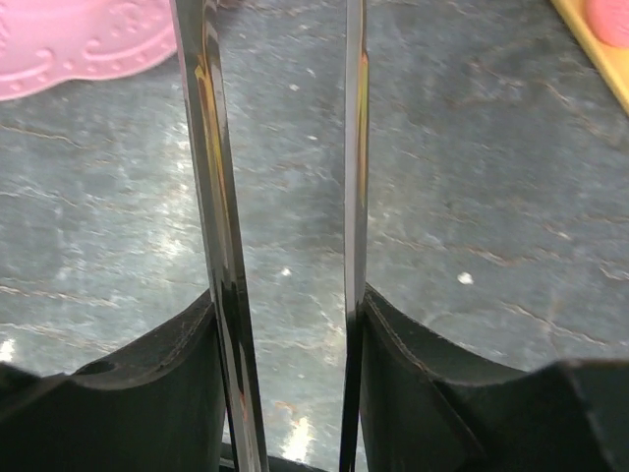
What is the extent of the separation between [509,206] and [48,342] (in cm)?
27.5

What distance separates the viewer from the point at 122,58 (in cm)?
18.5

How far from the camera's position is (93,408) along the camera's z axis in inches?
1.77

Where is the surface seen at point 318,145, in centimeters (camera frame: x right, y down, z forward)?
(0.2, -4.6, 21.5)

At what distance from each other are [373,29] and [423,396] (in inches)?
7.28

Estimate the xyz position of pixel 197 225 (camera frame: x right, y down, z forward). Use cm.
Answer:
(-6.4, -0.6, 22.7)

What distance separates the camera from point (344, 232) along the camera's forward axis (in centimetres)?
22.8

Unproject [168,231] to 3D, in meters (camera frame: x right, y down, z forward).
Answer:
(-0.080, -0.002, 0.228)

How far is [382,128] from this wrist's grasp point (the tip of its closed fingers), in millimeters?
105

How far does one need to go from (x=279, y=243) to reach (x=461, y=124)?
0.363 feet

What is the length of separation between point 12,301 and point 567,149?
31.6 centimetres

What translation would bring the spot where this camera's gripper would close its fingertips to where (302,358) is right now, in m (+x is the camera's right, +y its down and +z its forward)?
(0.001, 0.054, 0.100)

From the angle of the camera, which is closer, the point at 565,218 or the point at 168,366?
the point at 168,366

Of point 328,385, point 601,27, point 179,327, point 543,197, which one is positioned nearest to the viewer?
point 179,327

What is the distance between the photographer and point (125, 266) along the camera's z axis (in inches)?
9.21

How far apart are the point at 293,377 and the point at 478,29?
0.684 feet

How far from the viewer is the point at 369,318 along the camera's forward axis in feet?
0.35

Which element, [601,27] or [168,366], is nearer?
[168,366]

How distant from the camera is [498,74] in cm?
20.6

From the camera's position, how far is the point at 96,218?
0.23 m

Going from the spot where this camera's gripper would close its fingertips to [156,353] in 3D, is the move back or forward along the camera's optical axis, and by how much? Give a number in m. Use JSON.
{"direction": "back", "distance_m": 0.066}

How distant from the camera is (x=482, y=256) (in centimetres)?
23.1

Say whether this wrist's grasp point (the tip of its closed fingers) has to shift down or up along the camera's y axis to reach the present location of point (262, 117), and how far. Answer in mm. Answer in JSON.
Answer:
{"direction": "up", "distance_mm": 77}

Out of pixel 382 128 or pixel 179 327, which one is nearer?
pixel 179 327

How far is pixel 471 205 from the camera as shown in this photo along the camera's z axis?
8.80 inches

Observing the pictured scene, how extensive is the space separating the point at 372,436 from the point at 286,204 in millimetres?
143

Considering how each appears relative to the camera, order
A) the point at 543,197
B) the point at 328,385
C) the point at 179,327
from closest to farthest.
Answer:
the point at 179,327 → the point at 543,197 → the point at 328,385
